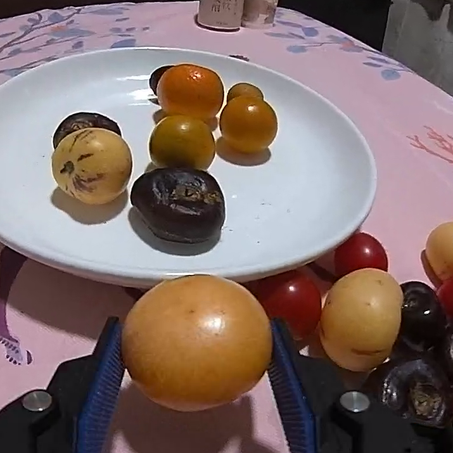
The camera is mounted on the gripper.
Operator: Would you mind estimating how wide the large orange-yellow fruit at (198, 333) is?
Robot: 4.3 centimetres
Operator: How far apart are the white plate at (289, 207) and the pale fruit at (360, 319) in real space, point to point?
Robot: 9.6 centimetres
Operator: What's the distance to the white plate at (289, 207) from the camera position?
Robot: 21.9 centimetres
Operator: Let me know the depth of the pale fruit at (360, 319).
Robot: 13.5 centimetres
